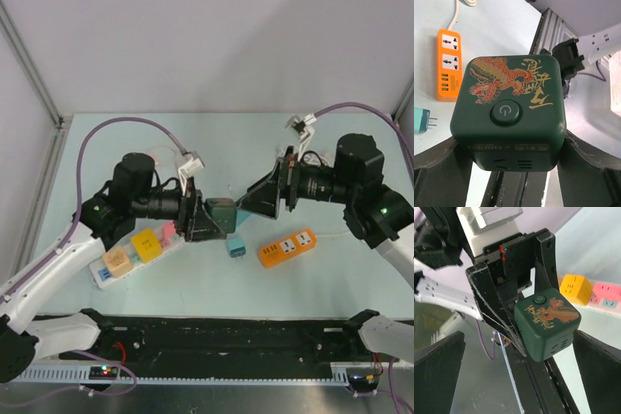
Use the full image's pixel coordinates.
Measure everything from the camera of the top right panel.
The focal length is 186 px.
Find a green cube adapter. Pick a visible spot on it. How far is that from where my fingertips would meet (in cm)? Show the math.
Where the fingertips would meet: pixel (515, 127), depth ≈ 14.9 cm
Green cube adapter: pixel (508, 112), depth ≈ 8.8 cm
Ahead = object depth − fingertip depth = 8.8 − 14.9 = -6.1 cm
Right of the fingertips ≈ -0.3 cm
Down from the fingertips ≈ -1.5 cm
Straight-line distance = √(ahead² + right² + down²) = √((-6.1)² + (-0.3)² + (-1.5)²) = 6.3 cm
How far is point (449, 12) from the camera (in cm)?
46.6
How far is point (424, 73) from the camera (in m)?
0.387
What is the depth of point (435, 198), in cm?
7.2
